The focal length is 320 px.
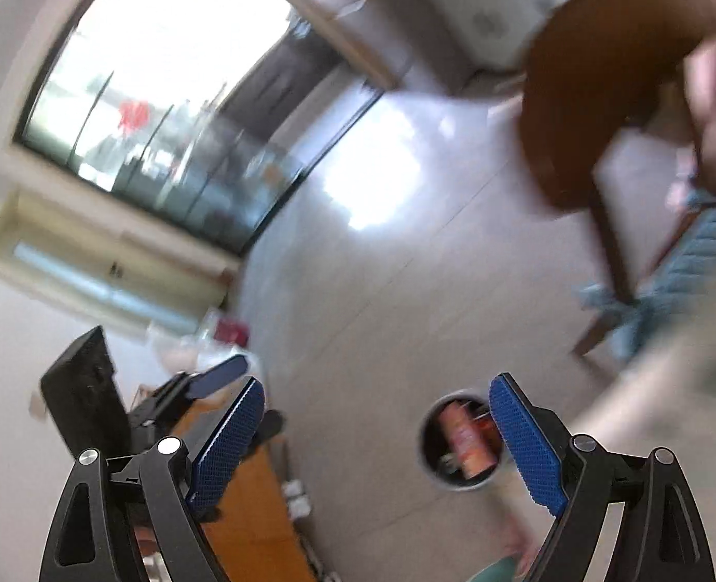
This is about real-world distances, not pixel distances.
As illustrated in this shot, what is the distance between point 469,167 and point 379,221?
486 millimetres

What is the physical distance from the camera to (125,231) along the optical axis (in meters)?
1.83

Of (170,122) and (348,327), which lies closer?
(348,327)

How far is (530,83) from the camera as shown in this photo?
19.0 centimetres

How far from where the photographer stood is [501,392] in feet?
0.32

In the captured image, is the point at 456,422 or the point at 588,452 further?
the point at 456,422

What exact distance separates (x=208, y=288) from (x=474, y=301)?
2048mm

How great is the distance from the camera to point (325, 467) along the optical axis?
1.12 metres

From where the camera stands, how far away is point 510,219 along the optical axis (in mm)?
1000

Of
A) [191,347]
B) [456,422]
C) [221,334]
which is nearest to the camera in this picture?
[456,422]

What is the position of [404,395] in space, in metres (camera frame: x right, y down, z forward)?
(0.157, 0.356, 1.030)

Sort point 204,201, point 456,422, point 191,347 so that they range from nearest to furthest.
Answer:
point 456,422, point 191,347, point 204,201

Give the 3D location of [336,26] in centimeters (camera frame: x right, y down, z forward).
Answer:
(-15.0, -151.4, 134.7)

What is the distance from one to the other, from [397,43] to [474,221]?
975 mm

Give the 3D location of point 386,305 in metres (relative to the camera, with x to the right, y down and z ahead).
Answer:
(0.113, 0.057, 1.239)

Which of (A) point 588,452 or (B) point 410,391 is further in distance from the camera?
(B) point 410,391

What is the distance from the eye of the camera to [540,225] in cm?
91.4

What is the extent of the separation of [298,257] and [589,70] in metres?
1.79

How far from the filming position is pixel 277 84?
235.6cm

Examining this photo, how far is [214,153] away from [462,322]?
2069 millimetres

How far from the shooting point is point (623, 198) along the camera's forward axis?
72.1 cm

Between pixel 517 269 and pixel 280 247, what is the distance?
155.9 centimetres

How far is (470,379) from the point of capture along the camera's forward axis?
35.41 inches
